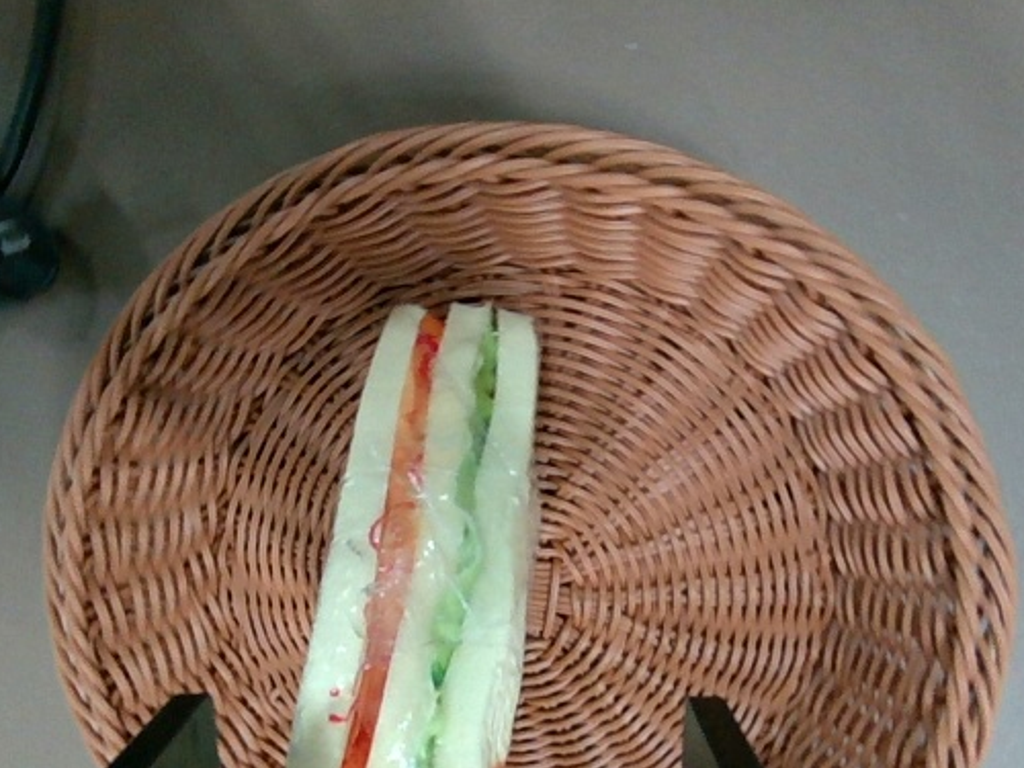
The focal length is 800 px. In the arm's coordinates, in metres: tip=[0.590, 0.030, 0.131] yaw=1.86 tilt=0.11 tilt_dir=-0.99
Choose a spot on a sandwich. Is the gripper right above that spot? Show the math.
Sandwich: pixel (422, 592)
Going straight down, the gripper lands at: (475, 651)
Error right in the image ≈ -0.014 m
Error up in the image ≈ 0.012 m
Image right, in the arm's axes = (cos(yaw), sin(yaw)) = (cos(1.86), sin(1.86)) = (-0.285, 0.958)
Image up, in the arm's axes = (-sin(yaw), cos(yaw)) = (-0.958, -0.285)
Move = error right · image right + error up · image up = -0.014 · (-0.285, 0.958) + 0.012 · (-0.958, -0.285) = (-0.008, -0.017) m
Target = tip + move = (0.590, 0.030) + (-0.008, -0.017) = (0.582, 0.013) m
Distance to move = √((-0.008)² + (-0.017)²) = 0.019 m
Lined up (within 0.02 m)? 0.019 < 0.02, so yes
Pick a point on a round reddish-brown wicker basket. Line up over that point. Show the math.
Round reddish-brown wicker basket: pixel (756, 463)
Going straight down, the gripper lands at: (475, 651)
Error right in the image ≈ 0.081 m
Error up in the image ≈ 0.028 m
Image right, in the arm's axes = (cos(yaw), sin(yaw)) = (cos(1.86), sin(1.86)) = (-0.285, 0.958)
Image up, in the arm's axes = (-sin(yaw), cos(yaw)) = (-0.958, -0.285)
Move = error right · image right + error up · image up = 0.081 · (-0.285, 0.958) + 0.028 · (-0.958, -0.285) = (-0.050, 0.070) m
Target = tip + move = (0.590, 0.030) + (-0.050, 0.070) = (0.540, 0.100) m
Distance to move = √((-0.050)² + 0.070²) = 0.086 m
Lined up before moving (within 0.02 m)? 0.086 ≥ 0.02, so no
